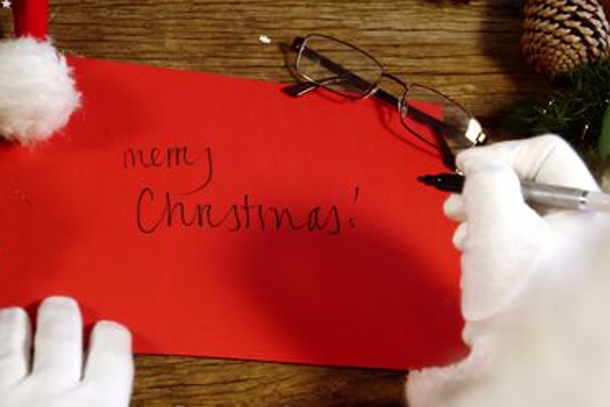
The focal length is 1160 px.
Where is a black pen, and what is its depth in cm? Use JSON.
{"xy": [541, 194], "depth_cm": 67.1}
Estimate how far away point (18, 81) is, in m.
0.709
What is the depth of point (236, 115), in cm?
79.3
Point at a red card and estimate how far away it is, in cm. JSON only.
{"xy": [230, 224], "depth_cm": 74.5}
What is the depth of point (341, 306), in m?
0.729
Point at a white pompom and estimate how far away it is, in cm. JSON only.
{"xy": [22, 89], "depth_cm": 71.1}
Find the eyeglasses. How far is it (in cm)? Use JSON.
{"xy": [366, 84], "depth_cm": 82.2}
